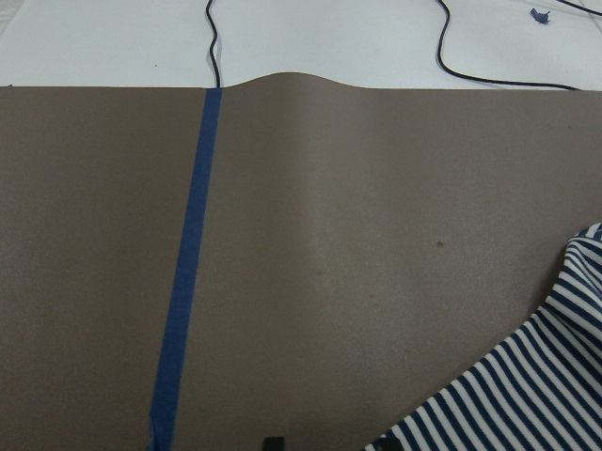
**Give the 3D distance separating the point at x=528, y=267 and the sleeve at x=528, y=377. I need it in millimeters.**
Close to 55 mm.

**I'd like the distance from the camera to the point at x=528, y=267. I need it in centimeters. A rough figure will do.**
It's about 21 cm away.

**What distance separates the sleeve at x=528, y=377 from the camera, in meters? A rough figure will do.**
The depth is 0.18 m.

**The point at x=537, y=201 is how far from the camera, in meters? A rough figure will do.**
The point at x=537, y=201 sits about 0.23 m away.

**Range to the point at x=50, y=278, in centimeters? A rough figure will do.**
I'd estimate 20 cm.

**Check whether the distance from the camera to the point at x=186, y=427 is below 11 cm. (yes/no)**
no

